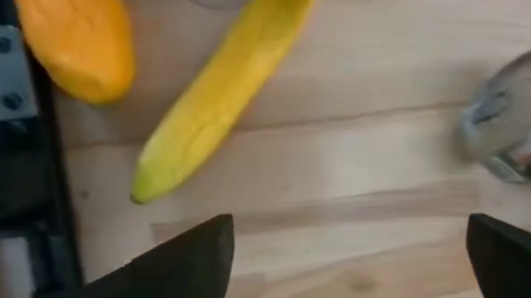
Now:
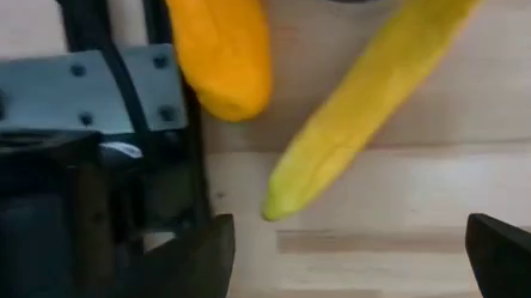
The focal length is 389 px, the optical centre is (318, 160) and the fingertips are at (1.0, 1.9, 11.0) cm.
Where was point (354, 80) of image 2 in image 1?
[218, 59]
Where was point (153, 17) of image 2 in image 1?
out of view
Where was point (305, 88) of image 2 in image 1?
[170, 76]
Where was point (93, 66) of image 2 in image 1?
out of view
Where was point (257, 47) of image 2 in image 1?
[117, 26]
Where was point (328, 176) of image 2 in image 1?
[199, 156]
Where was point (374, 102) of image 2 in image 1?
[239, 79]
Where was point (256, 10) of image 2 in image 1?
out of view
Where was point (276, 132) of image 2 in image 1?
[142, 122]
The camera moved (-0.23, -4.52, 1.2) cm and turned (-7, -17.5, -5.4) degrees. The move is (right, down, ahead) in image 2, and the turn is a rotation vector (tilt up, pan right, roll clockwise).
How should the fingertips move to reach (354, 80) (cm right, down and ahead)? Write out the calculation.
Same point in image 1: (218, 59)
Lens distortion: small
Corrected for the turn = (218, 59) rotated by (7, 17.5, 5.4) degrees = (350, 6)
Disparity in y = 6 − 80 = -74 px
Pixels from centre = 6 − 160 = -154 px
Depth = (focal length × move down − pixels from centre × move ahead) / disparity = (389 × (-4.52) − (-154) × 1.2) / (-74) = (-1758.28 − (-184.8)) / (-74) = -1573.48 / (-74) = 21.3 cm
Right of the camera = (x − centre x) × depth / focal length = (354 − 318) × 21.3 / 389 = 2.0 cm
Down from the camera = (y − centre y) × depth / focal length = (80 − 160) × 21.3 / 389 = -4.4 cm
From the fingertips = (right, down, depth) − fingertips = (2.0, -4.4, 21.3) − (1.0, 1.9, 11.0) = (1.0, -6.3, 10.3) cm
Would closing now pinch that exact spot? no
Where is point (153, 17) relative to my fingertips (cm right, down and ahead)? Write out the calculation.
Same point in image 1: out of view, so can't triangulate
Estimated depth ≈ 22.6 cm
Right of the camera = (x − centre x) × depth / focal length = (153 − 318) × 22.6 / 389 = -9.6 cm
Down from the camera = (y − centre y) × depth / focal length = (17 − 160) × 22.6 / 389 = -8.3 cm
From the fingertips = (right, down, depth) − fingertips = (-9.6, -8.3, 22.6) − (1.0, 1.9, 11.0) = (-10.6, -10.2, 11.6) cm
Would closing now pinch that exact spot? no
